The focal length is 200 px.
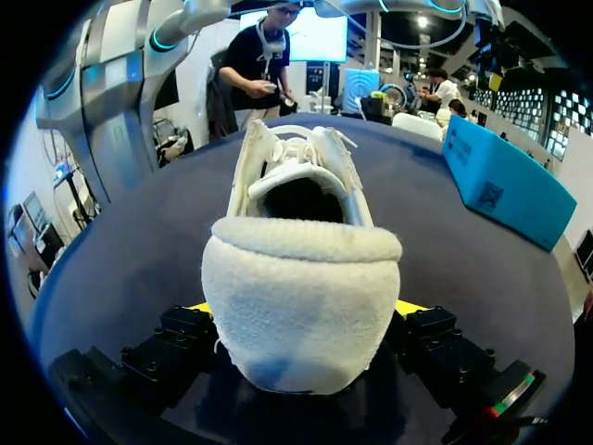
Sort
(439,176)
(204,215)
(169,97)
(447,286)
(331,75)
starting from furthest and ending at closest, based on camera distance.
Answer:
1. (331,75)
2. (169,97)
3. (439,176)
4. (204,215)
5. (447,286)

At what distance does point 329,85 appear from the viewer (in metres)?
3.455

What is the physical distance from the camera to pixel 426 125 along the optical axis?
1.149 m

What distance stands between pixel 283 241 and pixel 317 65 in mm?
5164

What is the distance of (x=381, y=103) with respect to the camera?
196.6cm

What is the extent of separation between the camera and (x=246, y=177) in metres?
0.095

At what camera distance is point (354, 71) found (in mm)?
2240

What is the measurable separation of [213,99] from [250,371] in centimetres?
333.4

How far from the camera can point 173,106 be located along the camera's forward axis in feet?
5.947

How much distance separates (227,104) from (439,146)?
280.8cm

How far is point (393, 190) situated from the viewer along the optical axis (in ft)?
0.922

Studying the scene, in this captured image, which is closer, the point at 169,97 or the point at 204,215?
the point at 204,215

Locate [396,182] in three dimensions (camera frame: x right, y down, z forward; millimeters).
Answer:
(148, -78, 304)

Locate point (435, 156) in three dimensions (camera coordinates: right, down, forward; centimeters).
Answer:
(37.0, -21.0, 45.6)

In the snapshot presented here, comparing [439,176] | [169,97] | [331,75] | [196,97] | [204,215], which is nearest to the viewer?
[204,215]

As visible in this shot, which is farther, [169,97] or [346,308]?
[169,97]

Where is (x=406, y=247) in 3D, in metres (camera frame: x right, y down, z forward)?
(0.105, 0.021, 0.192)

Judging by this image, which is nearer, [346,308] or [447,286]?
[346,308]

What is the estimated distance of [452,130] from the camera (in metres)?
0.382

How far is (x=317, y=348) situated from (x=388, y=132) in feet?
2.422

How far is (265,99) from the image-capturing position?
1171 millimetres

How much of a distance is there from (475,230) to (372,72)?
314.3cm

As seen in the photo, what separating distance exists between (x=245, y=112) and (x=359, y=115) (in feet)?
6.246
